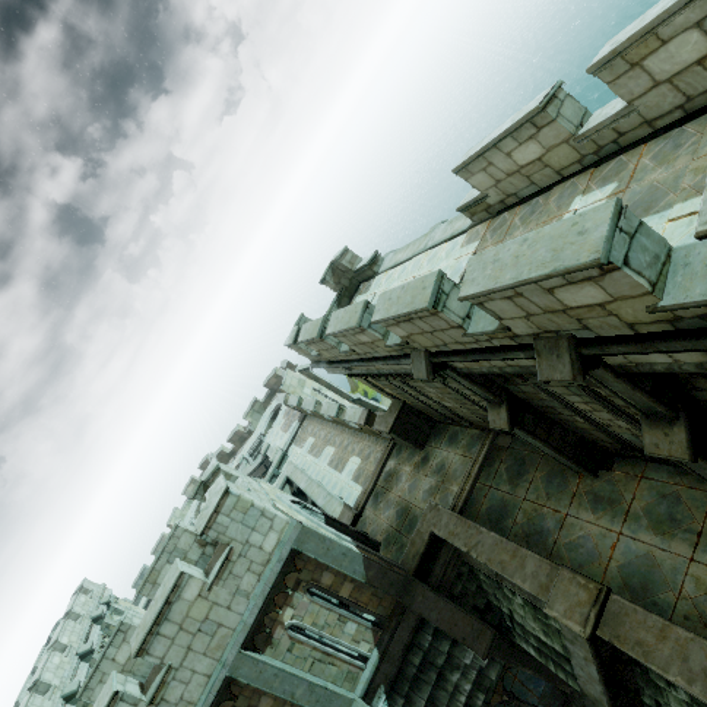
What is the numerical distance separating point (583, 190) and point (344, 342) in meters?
6.19

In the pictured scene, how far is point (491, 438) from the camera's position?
45.7 ft

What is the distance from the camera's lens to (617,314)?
5.13 m

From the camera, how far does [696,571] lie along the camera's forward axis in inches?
320

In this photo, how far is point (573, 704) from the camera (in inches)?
510

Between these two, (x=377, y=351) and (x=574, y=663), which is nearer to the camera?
(x=574, y=663)

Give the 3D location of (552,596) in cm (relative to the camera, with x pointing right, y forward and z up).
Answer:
(358, 895, -443)

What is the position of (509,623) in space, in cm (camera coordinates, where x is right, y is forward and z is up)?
(374, 1194, -660)

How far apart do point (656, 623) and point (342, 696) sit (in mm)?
7866

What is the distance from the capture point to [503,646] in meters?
12.0

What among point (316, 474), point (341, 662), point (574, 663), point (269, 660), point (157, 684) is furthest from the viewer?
point (316, 474)

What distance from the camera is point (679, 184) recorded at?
5992 mm

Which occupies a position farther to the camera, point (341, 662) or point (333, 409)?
point (333, 409)

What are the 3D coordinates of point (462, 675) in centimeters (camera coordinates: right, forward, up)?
(265, 1212, -807)

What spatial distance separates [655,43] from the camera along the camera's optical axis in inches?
231

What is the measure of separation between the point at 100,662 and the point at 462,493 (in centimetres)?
1142

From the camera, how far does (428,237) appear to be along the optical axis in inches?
517

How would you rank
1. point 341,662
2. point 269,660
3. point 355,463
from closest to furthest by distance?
point 269,660 < point 341,662 < point 355,463

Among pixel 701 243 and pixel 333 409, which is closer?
pixel 701 243

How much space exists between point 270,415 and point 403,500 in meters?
26.1

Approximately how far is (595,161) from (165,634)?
12.8 metres

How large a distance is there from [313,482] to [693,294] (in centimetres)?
2044

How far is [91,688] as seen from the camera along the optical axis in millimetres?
12756
